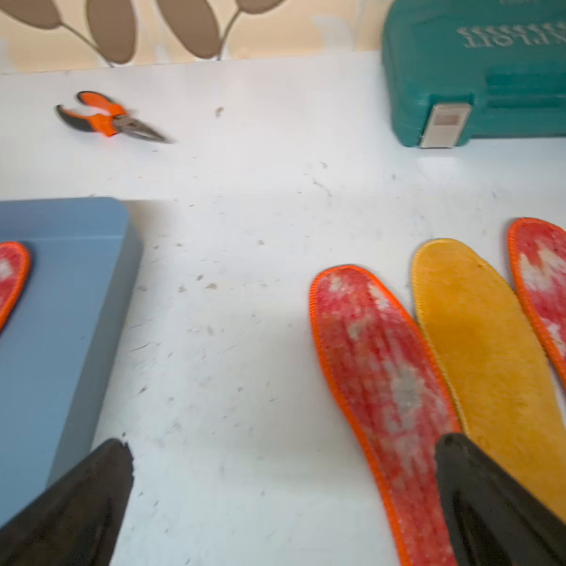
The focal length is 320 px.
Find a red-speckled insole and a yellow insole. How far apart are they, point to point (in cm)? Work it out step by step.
Red-speckled insole: at (382, 374), depth: about 22.0 cm
Yellow insole: at (470, 317), depth: about 23.5 cm
Gap across the image: about 7.9 cm
Depth gap = 23.5 - 22.0 = 1.5 cm
Total distance = sqrt(gap across the image^2 + depth gap^2) = sqrt(7.9^2 + 1.5^2) = 8.0 cm
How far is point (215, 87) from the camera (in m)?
0.420
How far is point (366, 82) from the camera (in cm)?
40.0
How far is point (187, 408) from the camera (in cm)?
22.2
